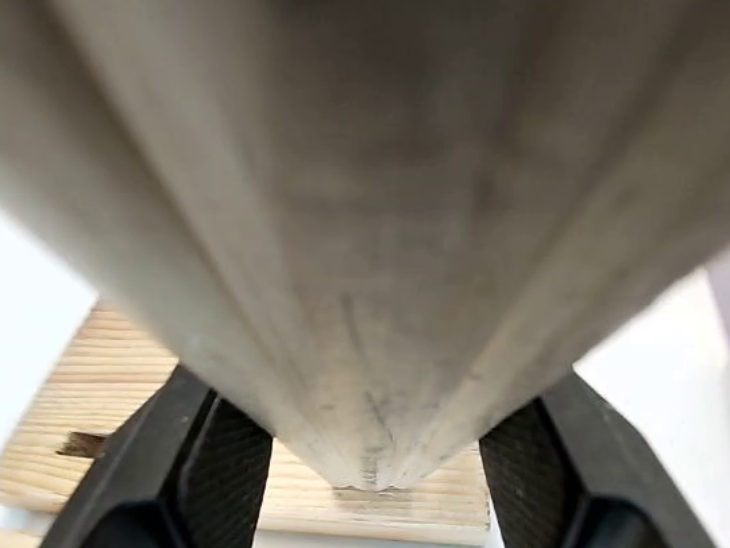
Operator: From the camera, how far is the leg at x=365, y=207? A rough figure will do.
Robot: 4 cm
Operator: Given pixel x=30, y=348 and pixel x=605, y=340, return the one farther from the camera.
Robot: pixel x=30, y=348
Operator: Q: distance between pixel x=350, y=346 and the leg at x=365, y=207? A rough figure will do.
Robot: 2 cm
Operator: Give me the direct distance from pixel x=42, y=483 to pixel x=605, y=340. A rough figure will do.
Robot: 25 cm
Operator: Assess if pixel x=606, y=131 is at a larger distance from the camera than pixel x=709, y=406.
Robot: no
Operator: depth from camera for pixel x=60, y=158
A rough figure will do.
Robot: 3 cm
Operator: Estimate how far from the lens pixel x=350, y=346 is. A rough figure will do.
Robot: 5 cm
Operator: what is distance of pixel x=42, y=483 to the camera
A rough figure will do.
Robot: 19 cm
